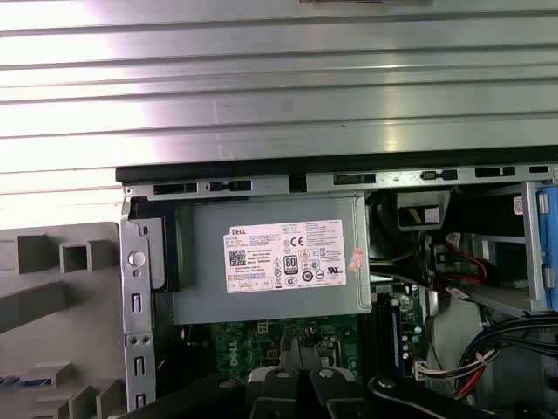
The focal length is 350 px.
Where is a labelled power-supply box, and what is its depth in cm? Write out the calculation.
Pixel: (271, 263)
Endpoints: (179, 263), (367, 251)
Size in pixels = sqrt((367 - 179)^2 + (263 - 251)^2) = 188 px
Physical size: about 12.1 cm
Distance = focal length * physical size / size in pixels = 350 * 12.1 / 188 = 22.5 cm
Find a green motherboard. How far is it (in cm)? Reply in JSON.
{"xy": [262, 335], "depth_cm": 36.2}
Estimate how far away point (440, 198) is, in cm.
22.9
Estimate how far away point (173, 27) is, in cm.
38.3
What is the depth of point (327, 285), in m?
0.22
